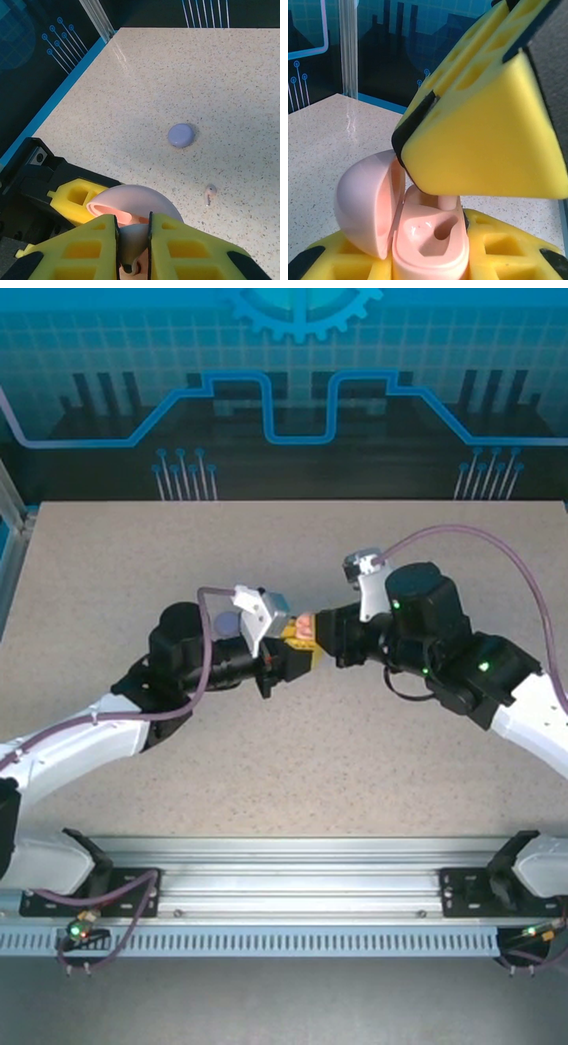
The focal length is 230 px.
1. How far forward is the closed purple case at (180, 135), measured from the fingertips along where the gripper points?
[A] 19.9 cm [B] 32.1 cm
[B]
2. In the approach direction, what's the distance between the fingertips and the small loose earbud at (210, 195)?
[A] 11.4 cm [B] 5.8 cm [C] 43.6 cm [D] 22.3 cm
[D]
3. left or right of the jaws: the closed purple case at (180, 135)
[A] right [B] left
[A]
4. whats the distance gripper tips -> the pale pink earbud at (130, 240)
1.0 cm
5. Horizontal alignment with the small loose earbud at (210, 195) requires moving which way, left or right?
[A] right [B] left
[A]
